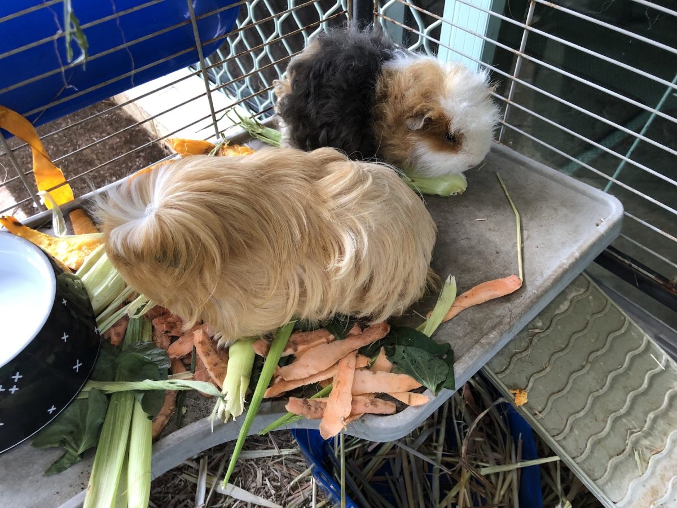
Please, the length of the brown and white guinea pig at (270, 240)?
=> 8.8 inches
From this photo, how wide is the dark grey fluffy guinea pig at (385, 103)?
=> 4.2 inches
Would the brown and white guinea pig at (270, 240) go between two walls 2 inches apart? Return a boolean.
=> False
Along the viewing direction, how far away is the brown and white guinea pig at (270, 240)?
=> 16.5 inches
